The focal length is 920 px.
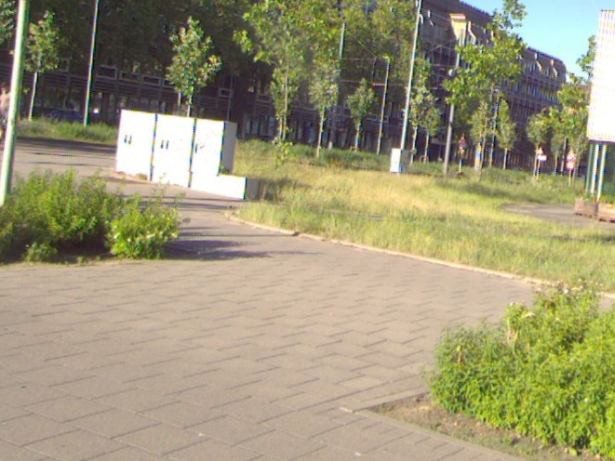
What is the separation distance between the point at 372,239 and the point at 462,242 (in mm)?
1153

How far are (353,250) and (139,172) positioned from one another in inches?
421

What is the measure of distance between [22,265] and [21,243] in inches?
33.0

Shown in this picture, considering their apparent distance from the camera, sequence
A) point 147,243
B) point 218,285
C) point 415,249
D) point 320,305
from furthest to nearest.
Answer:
point 415,249 > point 147,243 > point 218,285 > point 320,305

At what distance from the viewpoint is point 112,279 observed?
814 cm

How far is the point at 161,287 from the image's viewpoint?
309 inches

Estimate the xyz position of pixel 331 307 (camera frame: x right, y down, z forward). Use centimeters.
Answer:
(22, 59, 761)

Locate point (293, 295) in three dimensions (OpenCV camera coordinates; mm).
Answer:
(-85, 517, 7959)

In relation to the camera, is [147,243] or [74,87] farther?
[74,87]

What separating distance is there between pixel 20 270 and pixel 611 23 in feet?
98.6

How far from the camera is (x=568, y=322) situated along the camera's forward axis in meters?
5.73

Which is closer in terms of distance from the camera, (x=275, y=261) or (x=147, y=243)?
(x=147, y=243)

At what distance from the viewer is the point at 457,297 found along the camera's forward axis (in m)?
8.44

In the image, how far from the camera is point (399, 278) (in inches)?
367

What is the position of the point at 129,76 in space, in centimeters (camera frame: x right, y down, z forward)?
(-1312, -1148, 7431)

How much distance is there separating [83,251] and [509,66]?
29.0 m

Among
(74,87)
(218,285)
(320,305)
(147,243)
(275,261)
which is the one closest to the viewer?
(320,305)

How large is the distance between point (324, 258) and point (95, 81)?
6976cm

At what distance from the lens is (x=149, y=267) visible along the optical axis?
349 inches

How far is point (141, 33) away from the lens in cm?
7159

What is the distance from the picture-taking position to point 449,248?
1115 centimetres

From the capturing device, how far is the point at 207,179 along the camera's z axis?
19779mm

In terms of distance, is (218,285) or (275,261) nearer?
(218,285)
